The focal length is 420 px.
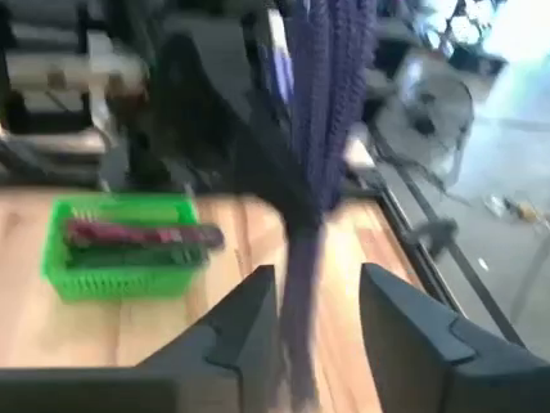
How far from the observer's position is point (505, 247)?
6.974 feet

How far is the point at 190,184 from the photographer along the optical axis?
0.58 metres

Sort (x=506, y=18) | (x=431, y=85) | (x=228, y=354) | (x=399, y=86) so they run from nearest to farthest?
(x=228, y=354), (x=399, y=86), (x=431, y=85), (x=506, y=18)

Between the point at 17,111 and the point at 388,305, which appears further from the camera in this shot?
the point at 17,111

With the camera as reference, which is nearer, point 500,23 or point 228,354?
point 228,354

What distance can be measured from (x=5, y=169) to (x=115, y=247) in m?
0.22

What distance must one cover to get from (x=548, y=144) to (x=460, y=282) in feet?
6.73

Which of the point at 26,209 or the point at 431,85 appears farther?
the point at 431,85

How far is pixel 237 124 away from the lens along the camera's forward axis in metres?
0.15

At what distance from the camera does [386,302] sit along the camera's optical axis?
8.5cm

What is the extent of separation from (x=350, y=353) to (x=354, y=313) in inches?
2.22

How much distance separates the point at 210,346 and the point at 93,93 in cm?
13.4

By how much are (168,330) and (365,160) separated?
0.47m

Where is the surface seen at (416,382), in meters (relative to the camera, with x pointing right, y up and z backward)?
(0.025, -0.031, -0.072)

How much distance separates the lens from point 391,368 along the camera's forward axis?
83 mm

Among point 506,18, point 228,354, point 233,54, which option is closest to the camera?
point 228,354

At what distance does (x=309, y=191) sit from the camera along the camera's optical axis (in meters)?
0.14

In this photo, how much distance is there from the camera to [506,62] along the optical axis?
4342 mm

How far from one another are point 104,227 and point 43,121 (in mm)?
287

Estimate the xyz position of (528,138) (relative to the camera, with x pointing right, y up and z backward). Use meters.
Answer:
(1.985, 0.532, -3.225)

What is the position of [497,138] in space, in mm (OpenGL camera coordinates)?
(1676, 511, -3108)

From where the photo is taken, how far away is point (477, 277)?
1.91 m

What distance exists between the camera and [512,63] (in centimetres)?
461.8
